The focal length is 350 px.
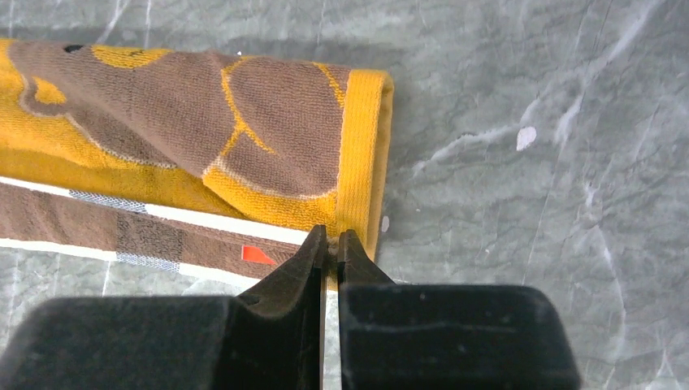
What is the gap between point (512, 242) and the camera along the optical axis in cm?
16.4

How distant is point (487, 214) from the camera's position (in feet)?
0.540

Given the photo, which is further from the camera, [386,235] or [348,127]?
[386,235]

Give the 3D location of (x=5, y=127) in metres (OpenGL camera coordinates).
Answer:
(-0.194, 0.037, -0.196)

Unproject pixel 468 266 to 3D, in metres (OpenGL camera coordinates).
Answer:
(0.057, -0.036, -0.170)

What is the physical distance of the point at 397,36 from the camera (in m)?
0.161

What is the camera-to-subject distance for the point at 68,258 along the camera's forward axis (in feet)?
0.761

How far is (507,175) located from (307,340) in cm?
12.8

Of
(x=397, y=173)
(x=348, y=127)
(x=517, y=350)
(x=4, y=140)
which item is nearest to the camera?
(x=517, y=350)

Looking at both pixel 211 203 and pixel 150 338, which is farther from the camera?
pixel 211 203

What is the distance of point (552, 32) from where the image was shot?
14.7 centimetres

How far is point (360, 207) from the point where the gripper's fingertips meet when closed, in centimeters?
1.7

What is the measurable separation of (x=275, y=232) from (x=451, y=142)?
0.093 metres

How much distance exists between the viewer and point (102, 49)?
18.0 cm

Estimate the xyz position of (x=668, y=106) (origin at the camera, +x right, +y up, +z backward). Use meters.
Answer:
(0.129, 0.035, -0.141)

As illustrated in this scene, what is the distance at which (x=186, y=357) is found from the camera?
1.20 inches

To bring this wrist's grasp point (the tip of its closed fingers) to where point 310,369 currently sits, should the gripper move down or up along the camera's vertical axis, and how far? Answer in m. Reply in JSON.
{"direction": "down", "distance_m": 0.017}

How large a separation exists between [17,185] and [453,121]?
24.5 centimetres

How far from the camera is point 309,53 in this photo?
172 millimetres

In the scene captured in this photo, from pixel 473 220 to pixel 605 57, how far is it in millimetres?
87

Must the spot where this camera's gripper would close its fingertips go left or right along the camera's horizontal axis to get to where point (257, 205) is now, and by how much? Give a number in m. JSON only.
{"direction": "left", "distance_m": 0.039}

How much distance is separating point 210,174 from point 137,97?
53 mm

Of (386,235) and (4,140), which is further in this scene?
(4,140)

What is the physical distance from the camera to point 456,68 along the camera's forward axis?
0.518ft

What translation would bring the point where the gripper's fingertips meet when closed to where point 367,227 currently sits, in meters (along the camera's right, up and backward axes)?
(0.013, 0.003, -0.013)

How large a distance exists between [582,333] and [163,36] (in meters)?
0.259

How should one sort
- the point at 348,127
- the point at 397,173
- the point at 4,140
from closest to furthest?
the point at 348,127, the point at 397,173, the point at 4,140
